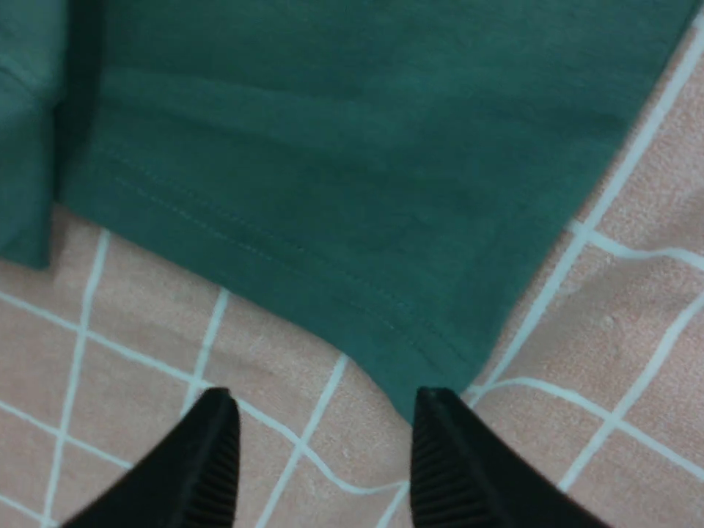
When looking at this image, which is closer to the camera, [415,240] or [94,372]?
[415,240]

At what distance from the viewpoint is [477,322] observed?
179 mm

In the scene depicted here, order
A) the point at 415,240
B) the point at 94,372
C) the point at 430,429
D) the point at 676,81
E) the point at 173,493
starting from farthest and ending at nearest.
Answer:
the point at 94,372 → the point at 415,240 → the point at 676,81 → the point at 430,429 → the point at 173,493

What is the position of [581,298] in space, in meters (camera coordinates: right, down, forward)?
(0.058, 0.009, 0.172)

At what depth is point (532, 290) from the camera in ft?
0.571

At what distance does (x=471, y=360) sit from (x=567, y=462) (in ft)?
0.140

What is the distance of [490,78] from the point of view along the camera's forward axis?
6.07 inches

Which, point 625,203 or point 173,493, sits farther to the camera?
point 625,203

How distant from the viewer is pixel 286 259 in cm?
18.2

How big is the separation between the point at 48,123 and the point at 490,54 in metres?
0.117

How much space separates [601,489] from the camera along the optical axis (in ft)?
0.636

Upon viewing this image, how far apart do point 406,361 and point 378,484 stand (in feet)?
0.159

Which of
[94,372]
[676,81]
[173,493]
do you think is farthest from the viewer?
[94,372]

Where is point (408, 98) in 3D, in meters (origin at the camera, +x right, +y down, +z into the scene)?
(0.013, -0.039, 0.159)

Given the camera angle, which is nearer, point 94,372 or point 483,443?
point 483,443

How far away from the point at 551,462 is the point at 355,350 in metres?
0.065

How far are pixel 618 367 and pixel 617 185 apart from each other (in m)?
0.050

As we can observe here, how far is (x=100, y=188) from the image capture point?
18.2cm

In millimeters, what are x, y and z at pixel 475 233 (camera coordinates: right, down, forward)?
(31, -8, 169)

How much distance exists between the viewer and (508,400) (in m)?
0.189

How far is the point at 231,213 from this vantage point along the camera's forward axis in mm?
179

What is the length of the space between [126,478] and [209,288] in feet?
0.365

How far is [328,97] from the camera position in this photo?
16.2cm
